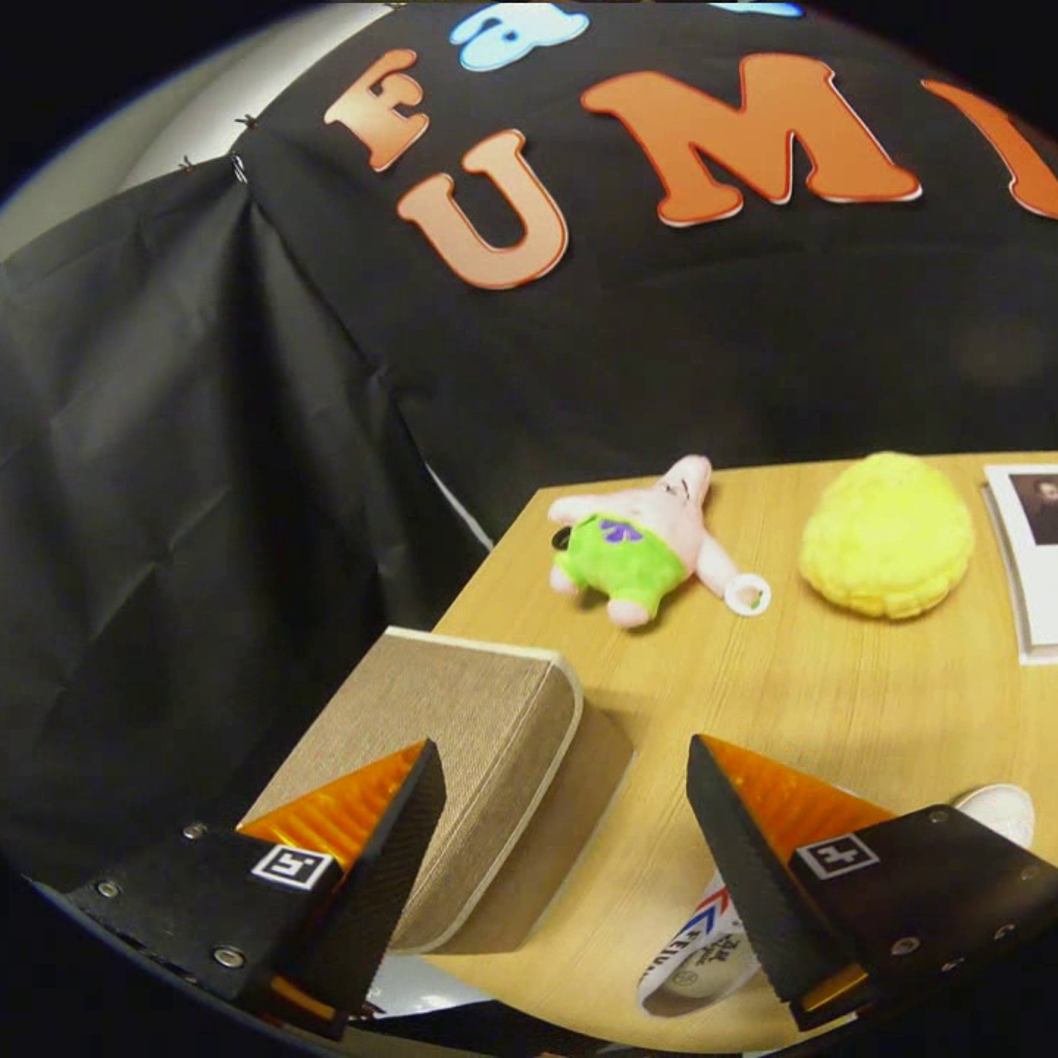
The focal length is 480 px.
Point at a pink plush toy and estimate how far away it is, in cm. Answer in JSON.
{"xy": [647, 542], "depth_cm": 48.8}
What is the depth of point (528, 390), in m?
0.912
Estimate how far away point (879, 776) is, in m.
0.258
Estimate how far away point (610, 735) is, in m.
0.358
